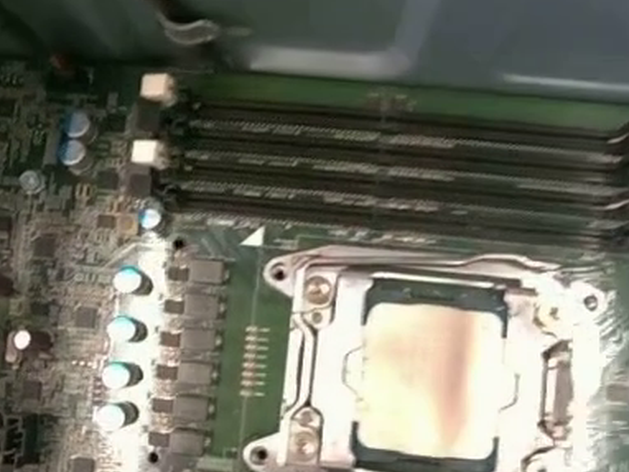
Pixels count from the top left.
Query: Estimate the real-world distance between the cpu at [430, 377] and the surface at [41, 216].
Result: About 13.2 centimetres.
Query: What's the z-distance of the motherboard at [88, 222] from the camera?
Result: I'd say 20.7 centimetres.
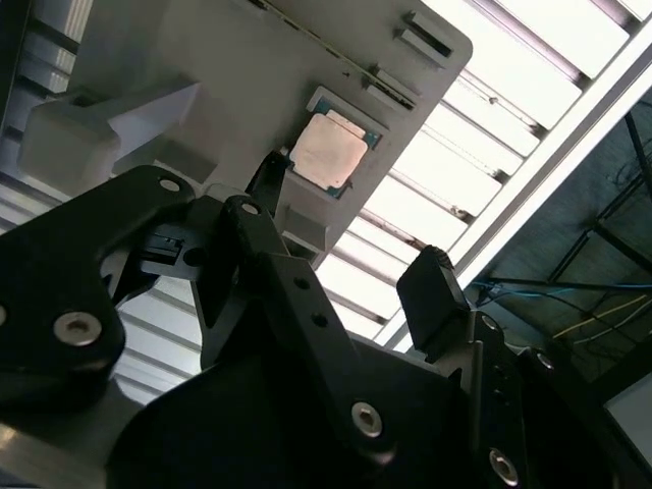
Query: Estimate the real-world distance between the surface at [582, 351] and the cpu at [328, 152].
Result: About 154.1 centimetres.
Query: What's the z-distance of the cpu at [328, 152] from the camera?
Result: I'd say 27.2 centimetres.
